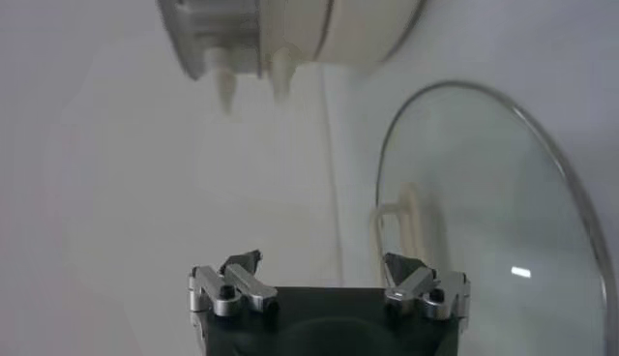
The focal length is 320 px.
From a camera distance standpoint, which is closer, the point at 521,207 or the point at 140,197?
the point at 521,207

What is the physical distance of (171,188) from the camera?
620 mm

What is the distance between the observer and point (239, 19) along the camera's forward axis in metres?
0.25

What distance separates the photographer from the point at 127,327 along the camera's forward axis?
0.61m

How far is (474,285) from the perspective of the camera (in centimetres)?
27.8

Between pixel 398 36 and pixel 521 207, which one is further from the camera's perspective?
pixel 398 36

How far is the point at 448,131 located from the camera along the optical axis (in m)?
0.28

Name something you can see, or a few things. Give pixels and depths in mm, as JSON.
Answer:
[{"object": "cover", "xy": [483, 232], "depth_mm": 258}]

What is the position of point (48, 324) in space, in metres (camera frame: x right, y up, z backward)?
(-0.498, -0.275, -0.598)

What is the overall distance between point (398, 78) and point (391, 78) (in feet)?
0.06

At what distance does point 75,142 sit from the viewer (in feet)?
1.97

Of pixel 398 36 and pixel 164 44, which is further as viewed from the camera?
pixel 164 44

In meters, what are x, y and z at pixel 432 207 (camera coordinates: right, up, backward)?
(0.124, -0.028, -0.323)

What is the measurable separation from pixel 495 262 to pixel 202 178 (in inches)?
20.70

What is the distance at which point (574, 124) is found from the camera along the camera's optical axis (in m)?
0.18

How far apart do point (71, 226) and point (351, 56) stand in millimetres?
608

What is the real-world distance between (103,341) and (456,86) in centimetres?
73.6

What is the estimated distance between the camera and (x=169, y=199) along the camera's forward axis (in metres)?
0.62
